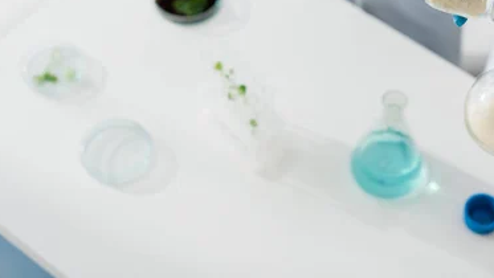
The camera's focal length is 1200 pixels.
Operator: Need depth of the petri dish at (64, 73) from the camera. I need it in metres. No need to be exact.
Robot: roughly 1.5 meters
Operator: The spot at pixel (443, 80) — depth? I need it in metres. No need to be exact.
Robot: roughly 1.5 meters
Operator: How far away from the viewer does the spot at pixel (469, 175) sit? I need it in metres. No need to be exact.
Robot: roughly 1.5 meters
